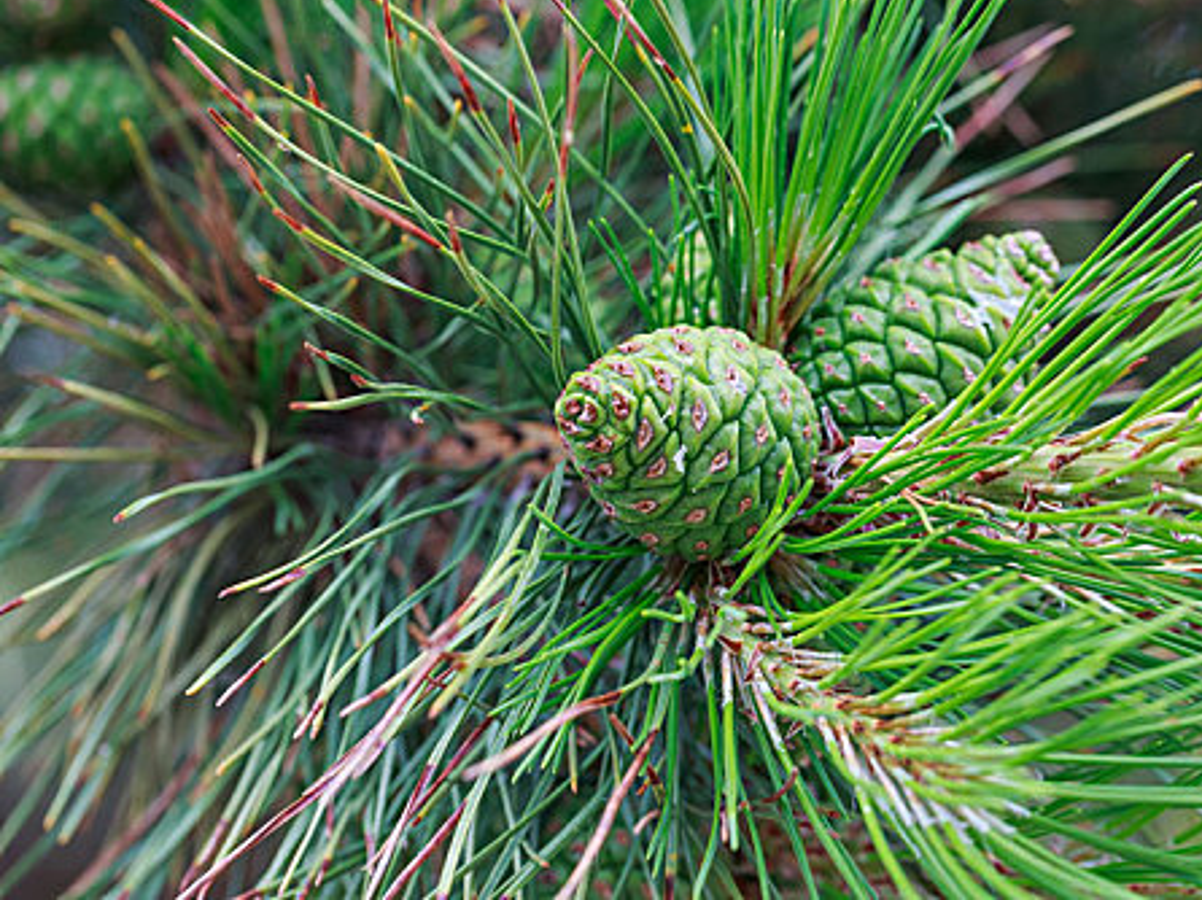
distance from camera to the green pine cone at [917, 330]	12.8 inches.
